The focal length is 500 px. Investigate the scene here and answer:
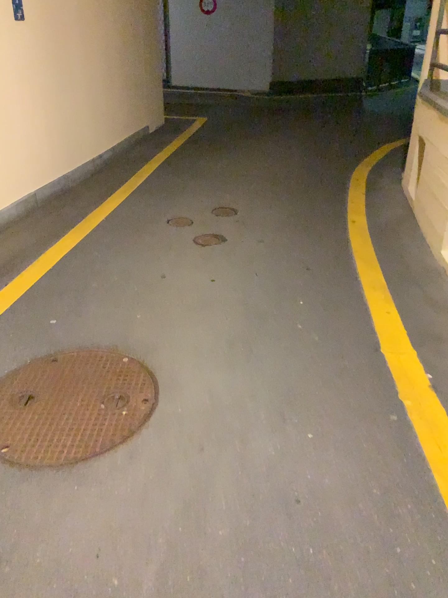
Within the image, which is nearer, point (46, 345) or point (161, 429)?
point (161, 429)

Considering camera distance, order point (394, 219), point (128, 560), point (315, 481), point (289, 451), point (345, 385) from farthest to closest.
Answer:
point (394, 219) → point (345, 385) → point (289, 451) → point (315, 481) → point (128, 560)

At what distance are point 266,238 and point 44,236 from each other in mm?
1720

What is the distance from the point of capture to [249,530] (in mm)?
1588

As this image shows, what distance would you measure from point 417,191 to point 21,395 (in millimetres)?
3386

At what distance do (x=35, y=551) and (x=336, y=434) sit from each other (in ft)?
3.73

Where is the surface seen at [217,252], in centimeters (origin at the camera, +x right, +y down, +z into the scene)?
(-4, -29, 356)

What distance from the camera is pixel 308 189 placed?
4801mm

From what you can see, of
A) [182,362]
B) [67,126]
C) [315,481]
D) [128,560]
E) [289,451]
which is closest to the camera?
[128,560]

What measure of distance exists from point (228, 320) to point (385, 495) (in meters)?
1.28

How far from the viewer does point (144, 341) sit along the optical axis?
101 inches

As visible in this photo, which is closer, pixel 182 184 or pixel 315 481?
pixel 315 481

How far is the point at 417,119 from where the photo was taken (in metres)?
4.18

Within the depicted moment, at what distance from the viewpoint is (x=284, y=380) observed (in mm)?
2266

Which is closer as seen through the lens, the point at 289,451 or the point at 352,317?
the point at 289,451

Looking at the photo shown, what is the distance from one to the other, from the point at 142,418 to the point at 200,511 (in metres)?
0.53

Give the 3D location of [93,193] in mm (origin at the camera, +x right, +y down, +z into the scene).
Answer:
(-1228, -932, 4691)

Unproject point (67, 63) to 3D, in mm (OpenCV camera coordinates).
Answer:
(-1470, -2168, 4688)

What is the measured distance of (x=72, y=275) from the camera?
324cm

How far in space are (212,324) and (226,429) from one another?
81 centimetres

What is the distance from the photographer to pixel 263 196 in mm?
4656

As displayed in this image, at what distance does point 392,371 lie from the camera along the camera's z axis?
231 cm

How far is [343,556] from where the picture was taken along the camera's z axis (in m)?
1.51
